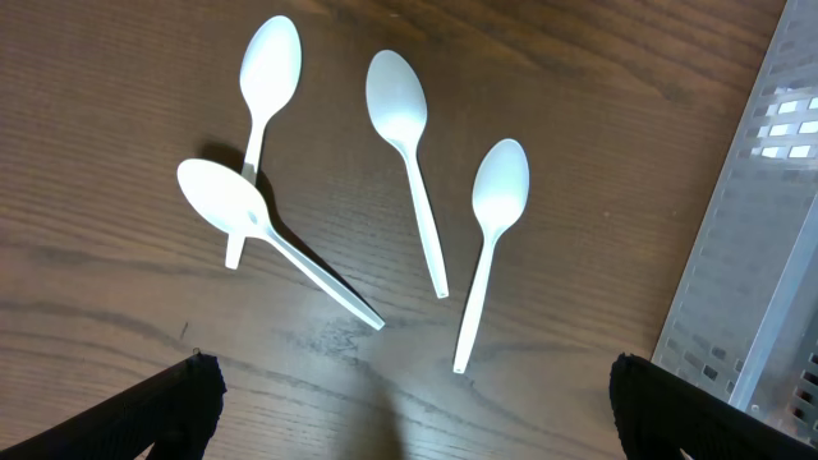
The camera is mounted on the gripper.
1. I'm teleoperating. How do I nudge the gripper in its own frame to get to the white spoon at (396, 101)? In centimetres, please. No need to be exact.
Left: 1 cm, up: 3 cm, forward: 20 cm.
